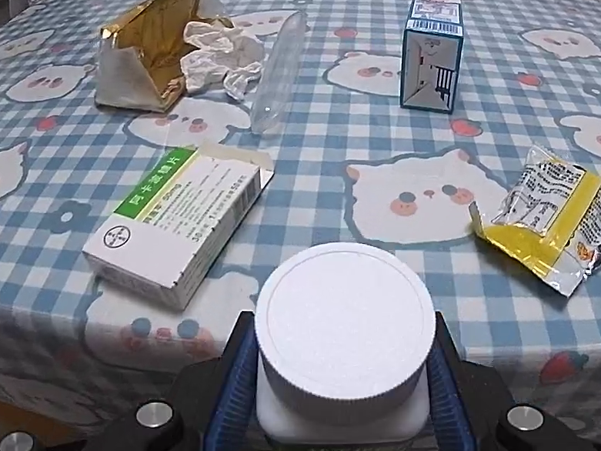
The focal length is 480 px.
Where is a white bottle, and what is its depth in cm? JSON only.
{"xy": [343, 314], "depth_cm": 9.5}
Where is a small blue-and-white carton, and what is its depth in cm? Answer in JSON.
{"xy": [433, 36], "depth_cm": 31.2}
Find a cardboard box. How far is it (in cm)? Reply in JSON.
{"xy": [160, 241], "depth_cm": 22.3}
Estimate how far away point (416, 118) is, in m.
0.344
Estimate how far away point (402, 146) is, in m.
0.319
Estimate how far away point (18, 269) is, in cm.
23.2
